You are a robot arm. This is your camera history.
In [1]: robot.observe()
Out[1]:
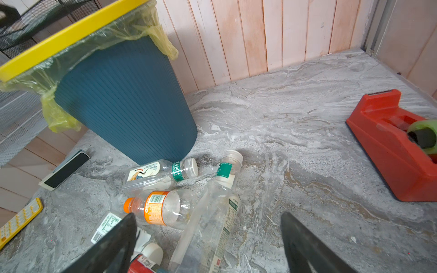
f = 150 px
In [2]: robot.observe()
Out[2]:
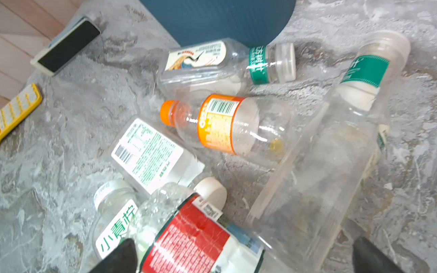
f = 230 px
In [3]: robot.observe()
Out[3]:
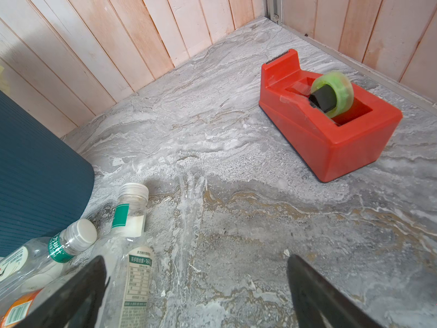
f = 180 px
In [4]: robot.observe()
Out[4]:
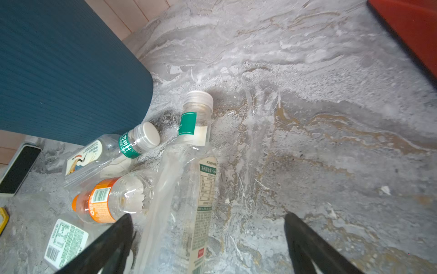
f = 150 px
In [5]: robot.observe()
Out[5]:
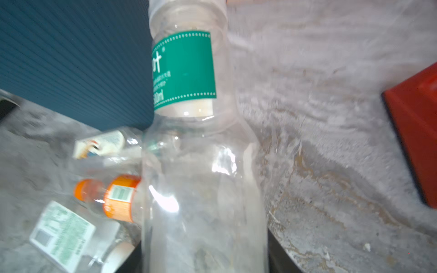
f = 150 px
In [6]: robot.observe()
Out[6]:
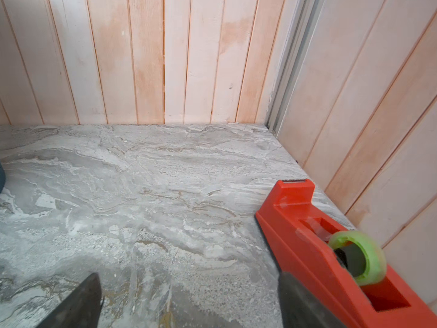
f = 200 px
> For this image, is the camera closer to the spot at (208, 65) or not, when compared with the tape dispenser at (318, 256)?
Nope.
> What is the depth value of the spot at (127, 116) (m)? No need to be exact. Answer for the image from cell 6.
Approximately 0.47 metres.
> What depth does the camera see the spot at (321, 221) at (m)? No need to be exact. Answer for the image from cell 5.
Approximately 0.19 metres.
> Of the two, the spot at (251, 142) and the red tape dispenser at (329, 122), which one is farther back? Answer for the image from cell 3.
The spot at (251, 142).
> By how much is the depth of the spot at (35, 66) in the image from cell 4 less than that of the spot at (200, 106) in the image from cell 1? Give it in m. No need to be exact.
0.37 metres.
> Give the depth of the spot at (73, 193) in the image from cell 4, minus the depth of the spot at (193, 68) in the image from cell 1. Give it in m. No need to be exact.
-0.28 metres.
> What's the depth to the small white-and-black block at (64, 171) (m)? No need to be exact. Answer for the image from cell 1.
Approximately 0.53 metres.
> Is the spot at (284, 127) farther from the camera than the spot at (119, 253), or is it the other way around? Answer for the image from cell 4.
The spot at (284, 127).
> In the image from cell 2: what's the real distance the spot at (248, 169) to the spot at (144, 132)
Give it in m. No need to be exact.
Approximately 0.13 metres.
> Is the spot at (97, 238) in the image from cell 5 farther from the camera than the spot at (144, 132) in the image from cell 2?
Nope.
